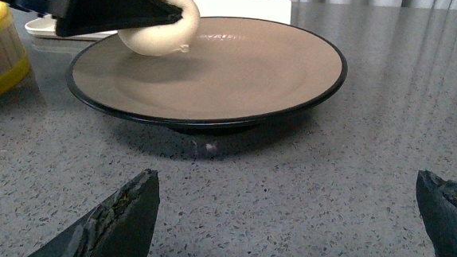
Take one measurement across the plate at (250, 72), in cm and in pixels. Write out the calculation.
Real size ≈ 20.3 cm
Edge pixels: (67, 77), (346, 69)
Apparent size = √((346 − 67)² + (77 − 69)²) = 279 px
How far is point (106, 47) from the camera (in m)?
0.281
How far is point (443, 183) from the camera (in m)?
0.090
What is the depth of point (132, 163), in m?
0.220
